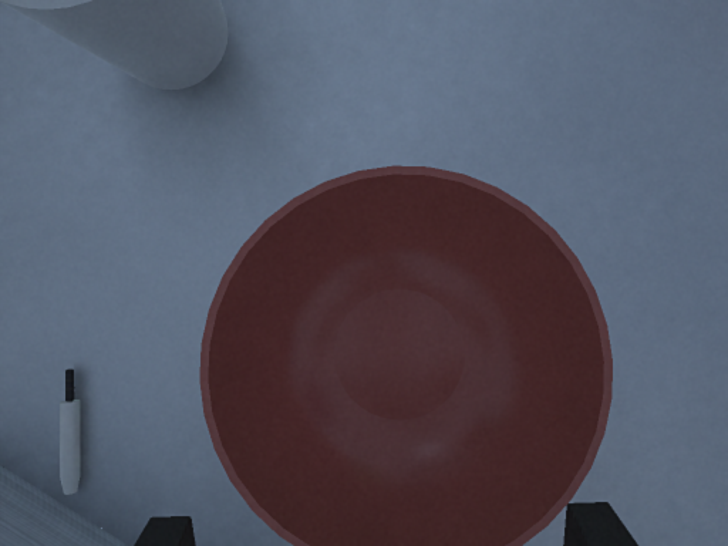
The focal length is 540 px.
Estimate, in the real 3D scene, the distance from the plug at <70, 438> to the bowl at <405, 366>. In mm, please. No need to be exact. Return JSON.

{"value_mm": 148}

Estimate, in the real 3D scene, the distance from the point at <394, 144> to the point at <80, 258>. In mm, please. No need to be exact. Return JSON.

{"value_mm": 150}

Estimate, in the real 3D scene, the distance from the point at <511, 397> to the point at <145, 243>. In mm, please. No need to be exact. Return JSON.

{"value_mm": 172}

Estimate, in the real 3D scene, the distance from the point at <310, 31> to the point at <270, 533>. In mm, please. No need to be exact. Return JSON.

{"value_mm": 223}

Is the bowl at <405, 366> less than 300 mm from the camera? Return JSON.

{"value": true}

